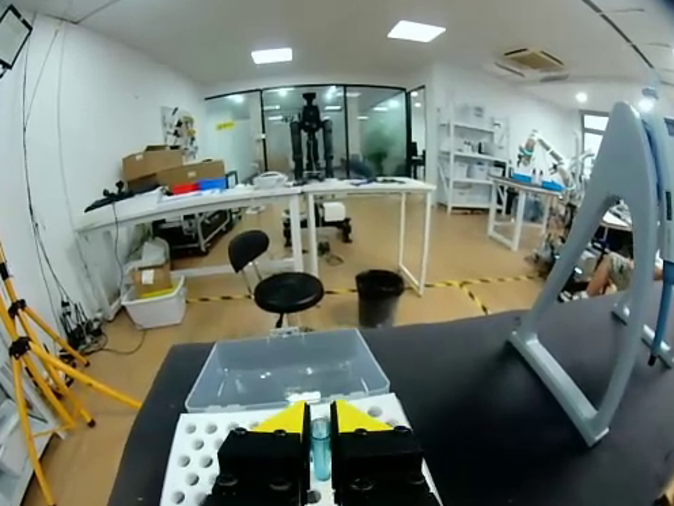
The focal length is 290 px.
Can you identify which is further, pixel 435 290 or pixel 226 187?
pixel 435 290

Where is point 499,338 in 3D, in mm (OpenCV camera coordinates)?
(194, 93, 292)

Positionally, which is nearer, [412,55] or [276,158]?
[412,55]

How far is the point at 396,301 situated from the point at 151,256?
78.10 inches

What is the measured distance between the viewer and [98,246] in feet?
5.843

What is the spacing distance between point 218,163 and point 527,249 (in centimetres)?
368.1

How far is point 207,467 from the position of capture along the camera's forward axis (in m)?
0.100

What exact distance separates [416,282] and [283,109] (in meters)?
4.600

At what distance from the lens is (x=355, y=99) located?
5.151 m

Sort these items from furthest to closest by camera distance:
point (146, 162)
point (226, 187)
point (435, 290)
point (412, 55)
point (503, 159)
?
point (503, 159) → point (412, 55) → point (146, 162) → point (435, 290) → point (226, 187)

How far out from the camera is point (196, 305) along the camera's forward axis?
6.025 ft

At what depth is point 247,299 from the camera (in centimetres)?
190.6

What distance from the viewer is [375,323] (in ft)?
5.060

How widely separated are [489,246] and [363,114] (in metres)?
3.769

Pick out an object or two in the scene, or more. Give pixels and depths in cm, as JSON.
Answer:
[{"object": "white tip rack", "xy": [197, 471], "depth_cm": 9.6}]

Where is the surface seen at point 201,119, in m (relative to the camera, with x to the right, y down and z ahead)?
(-2.468, -2.634, 4.631)

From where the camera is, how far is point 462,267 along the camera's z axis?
2368mm

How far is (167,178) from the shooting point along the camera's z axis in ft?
8.010
